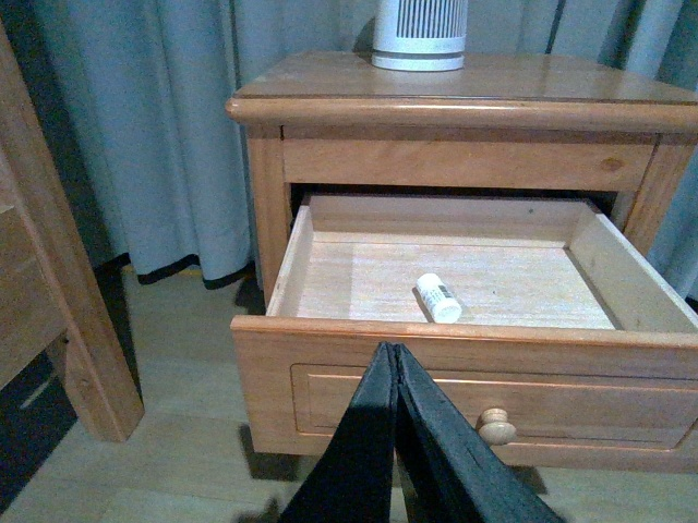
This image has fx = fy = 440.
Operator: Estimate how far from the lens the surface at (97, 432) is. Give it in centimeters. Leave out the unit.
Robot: 65
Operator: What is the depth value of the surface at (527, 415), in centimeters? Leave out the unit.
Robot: 29
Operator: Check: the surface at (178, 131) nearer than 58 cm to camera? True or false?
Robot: false
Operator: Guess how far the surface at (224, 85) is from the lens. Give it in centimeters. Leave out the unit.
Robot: 77
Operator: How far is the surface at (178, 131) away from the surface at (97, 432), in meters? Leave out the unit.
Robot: 0.52
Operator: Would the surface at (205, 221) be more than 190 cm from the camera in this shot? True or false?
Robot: false
